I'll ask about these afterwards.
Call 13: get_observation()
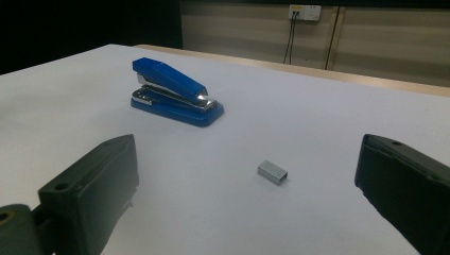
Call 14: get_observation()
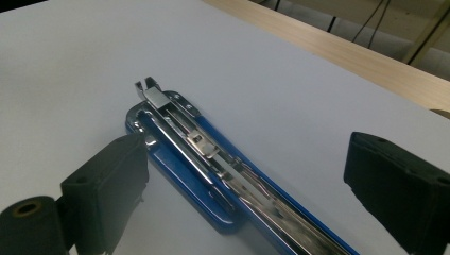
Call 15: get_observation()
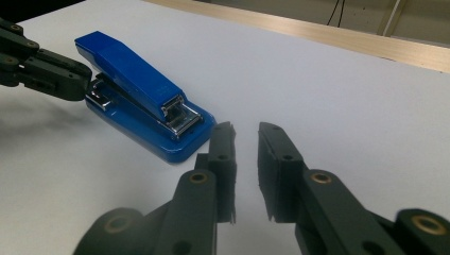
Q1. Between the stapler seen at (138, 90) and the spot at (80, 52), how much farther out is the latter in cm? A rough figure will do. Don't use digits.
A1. Three centimetres.

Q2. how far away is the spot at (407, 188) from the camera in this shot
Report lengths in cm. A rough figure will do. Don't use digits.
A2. Fourteen centimetres.

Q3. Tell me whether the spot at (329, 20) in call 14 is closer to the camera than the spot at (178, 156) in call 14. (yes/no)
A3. No.

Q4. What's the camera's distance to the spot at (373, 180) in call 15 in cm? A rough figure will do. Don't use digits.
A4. Fourteen centimetres.

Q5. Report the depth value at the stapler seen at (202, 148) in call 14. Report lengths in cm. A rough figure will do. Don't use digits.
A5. Sixteen centimetres.

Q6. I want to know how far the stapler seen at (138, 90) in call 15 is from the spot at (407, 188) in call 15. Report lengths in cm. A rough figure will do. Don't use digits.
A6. Eighteen centimetres.

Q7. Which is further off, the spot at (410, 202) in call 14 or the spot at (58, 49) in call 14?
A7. The spot at (58, 49) in call 14.

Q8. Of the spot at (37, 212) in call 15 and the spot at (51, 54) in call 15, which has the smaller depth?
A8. The spot at (37, 212) in call 15.

